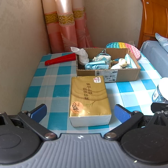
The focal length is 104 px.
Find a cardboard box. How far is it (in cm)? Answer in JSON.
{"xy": [123, 74], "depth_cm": 33.6}
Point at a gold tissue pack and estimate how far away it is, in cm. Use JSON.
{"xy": [88, 98], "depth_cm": 24.9}
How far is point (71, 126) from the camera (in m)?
0.260
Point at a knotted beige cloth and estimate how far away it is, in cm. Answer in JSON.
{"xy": [122, 62], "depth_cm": 34.1}
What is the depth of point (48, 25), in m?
0.555
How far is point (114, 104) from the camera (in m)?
0.300
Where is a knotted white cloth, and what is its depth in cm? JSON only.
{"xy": [82, 55], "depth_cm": 37.7}
